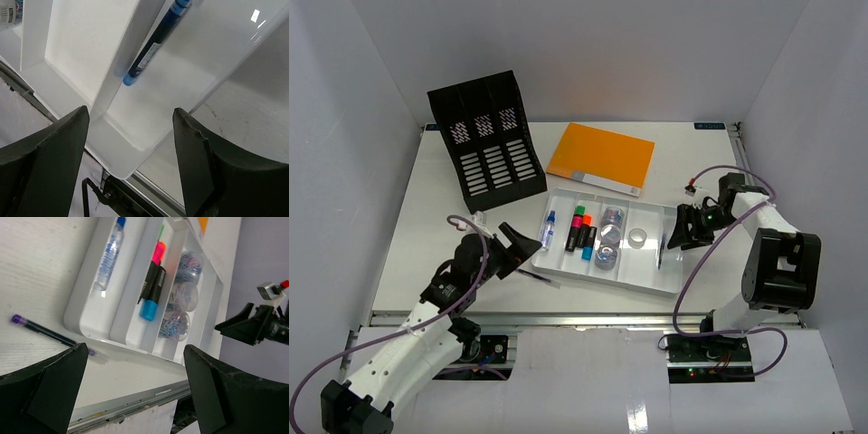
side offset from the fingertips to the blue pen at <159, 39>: 1.9 cm right
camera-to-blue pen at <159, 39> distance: 17.6 cm
